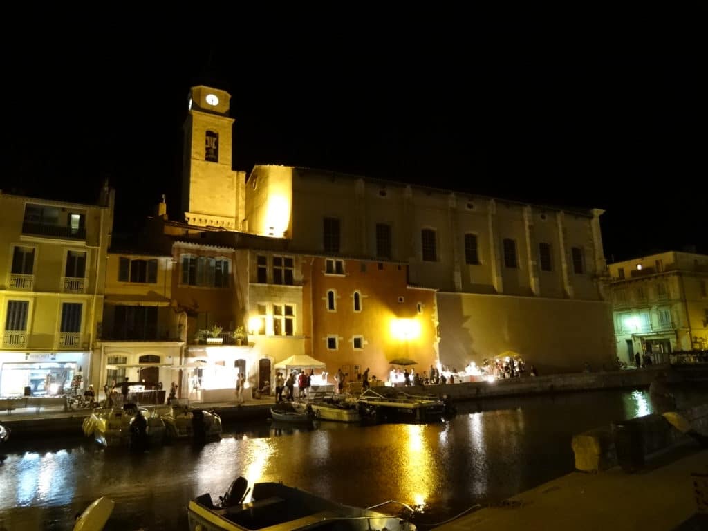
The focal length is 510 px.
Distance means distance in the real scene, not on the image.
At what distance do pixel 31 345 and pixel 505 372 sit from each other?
31.2 m

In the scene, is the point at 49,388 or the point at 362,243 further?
the point at 362,243

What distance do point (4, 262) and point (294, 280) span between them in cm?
1492

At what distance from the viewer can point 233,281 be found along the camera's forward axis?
2986cm

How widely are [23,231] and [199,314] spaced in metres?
9.76

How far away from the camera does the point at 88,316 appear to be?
2619cm

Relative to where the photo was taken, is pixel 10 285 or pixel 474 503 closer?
pixel 474 503

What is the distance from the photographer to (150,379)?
86.4ft

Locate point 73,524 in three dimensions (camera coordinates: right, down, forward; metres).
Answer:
(-5.34, 4.93, 9.65)

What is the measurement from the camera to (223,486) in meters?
12.2

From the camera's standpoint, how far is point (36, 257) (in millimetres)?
25906

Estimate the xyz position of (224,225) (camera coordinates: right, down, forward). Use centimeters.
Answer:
(-1033, -322, 4041)

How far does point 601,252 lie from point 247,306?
3780 cm

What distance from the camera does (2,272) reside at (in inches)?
988

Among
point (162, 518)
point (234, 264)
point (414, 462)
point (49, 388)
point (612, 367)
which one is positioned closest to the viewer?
point (162, 518)

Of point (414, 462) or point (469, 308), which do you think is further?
point (469, 308)

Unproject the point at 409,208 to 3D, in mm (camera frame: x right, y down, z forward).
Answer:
(4461, -4572, 40625)

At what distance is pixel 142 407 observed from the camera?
21.9 meters

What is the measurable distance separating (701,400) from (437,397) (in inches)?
588

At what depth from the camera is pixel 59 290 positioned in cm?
2598

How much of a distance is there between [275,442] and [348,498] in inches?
322

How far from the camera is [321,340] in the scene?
31000mm

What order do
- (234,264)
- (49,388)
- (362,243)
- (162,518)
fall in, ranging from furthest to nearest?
(362,243)
(234,264)
(49,388)
(162,518)
